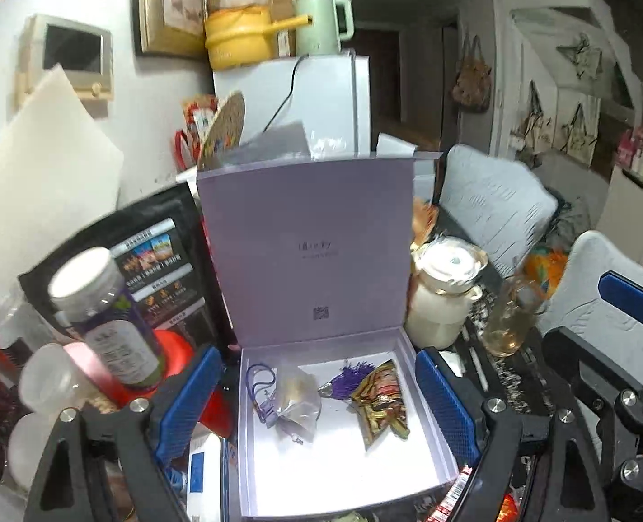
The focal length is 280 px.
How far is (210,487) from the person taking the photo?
17.1 centimetres

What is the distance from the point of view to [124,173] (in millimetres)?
436

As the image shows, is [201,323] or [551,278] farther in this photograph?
[551,278]

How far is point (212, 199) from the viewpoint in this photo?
255 mm

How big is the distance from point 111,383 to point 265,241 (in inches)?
8.40

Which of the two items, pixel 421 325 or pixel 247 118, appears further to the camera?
pixel 247 118

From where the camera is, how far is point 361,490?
0.758 feet

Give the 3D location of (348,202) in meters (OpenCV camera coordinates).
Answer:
(0.027, -0.059, 0.274)

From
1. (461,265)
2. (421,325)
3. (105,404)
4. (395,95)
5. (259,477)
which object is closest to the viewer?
(105,404)

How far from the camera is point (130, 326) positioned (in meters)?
0.17

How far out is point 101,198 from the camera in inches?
12.90

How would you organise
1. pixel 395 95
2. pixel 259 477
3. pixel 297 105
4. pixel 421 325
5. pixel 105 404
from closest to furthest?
pixel 105 404, pixel 259 477, pixel 421 325, pixel 297 105, pixel 395 95

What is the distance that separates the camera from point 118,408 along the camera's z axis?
6.50 inches

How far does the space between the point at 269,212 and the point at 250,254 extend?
0.05 meters

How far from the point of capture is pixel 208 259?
0.31 metres

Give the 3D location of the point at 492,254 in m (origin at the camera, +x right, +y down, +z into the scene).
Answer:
(0.421, -0.021, 0.589)

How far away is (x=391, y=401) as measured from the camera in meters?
0.27

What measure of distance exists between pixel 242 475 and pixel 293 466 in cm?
6.9

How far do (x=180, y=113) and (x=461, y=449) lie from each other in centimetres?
91.6

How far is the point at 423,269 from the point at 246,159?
0.36 meters

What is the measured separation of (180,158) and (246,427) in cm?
70.5

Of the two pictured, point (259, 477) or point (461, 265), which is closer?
point (259, 477)

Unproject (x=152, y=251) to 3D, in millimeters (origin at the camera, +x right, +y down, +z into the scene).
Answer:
(-180, -11, 257)
